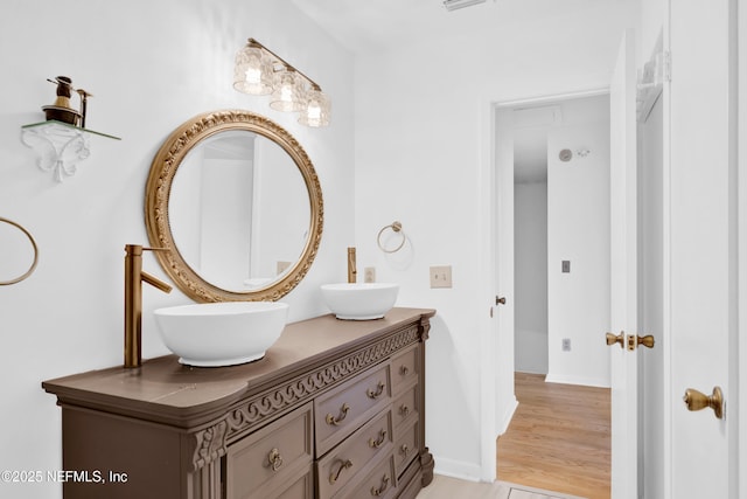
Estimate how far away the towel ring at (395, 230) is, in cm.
259.8
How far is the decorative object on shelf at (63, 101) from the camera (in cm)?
112.7
